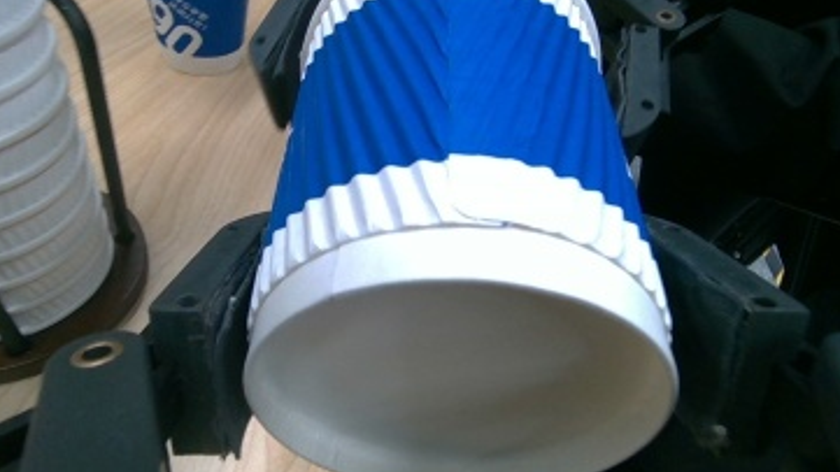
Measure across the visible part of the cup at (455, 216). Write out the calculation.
Physical size ≈ 5.0 cm
Endpoints: (273, 216), (643, 216)
Size in pixels = 643 - 273 = 370 px
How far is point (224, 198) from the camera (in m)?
0.289
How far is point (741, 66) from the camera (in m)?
0.268
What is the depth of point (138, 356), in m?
0.062
